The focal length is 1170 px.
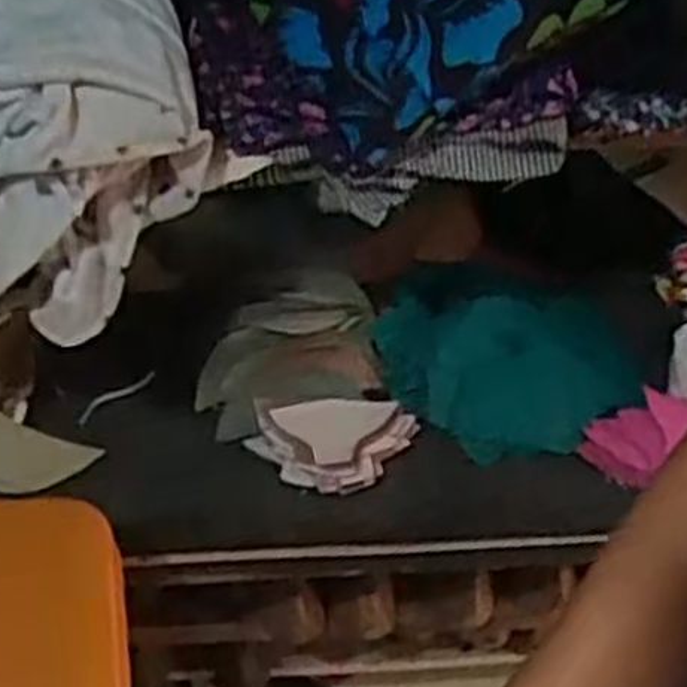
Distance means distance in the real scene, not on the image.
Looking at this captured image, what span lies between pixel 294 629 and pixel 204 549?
24.8 centimetres

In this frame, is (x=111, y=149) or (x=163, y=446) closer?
(x=111, y=149)

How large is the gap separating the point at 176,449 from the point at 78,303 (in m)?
0.206

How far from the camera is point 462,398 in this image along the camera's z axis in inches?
33.39

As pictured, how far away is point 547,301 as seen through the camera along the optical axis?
0.914 metres

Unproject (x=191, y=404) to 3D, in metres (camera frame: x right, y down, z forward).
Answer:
(-0.111, 0.045, 0.857)

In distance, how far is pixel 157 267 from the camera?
956 millimetres

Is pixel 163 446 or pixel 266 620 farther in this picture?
pixel 266 620

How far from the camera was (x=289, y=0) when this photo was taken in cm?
64.9

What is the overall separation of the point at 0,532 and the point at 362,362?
0.946 ft

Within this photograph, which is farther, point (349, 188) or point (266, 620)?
point (266, 620)

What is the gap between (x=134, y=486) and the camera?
0.803 meters

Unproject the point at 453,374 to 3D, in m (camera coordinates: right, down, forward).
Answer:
(0.081, 0.023, 0.855)

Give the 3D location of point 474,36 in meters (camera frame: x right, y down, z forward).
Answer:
(0.067, -0.157, 0.598)

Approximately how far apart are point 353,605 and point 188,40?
50.0cm

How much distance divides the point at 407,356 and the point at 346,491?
116 millimetres

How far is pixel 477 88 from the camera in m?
0.610

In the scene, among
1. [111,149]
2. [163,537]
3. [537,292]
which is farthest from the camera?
[537,292]

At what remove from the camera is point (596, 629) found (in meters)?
0.415

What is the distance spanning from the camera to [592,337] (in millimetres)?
887

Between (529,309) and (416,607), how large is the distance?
0.274 meters

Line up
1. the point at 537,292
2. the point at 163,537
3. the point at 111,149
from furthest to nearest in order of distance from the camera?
the point at 537,292
the point at 163,537
the point at 111,149

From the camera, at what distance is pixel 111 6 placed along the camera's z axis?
0.617 meters
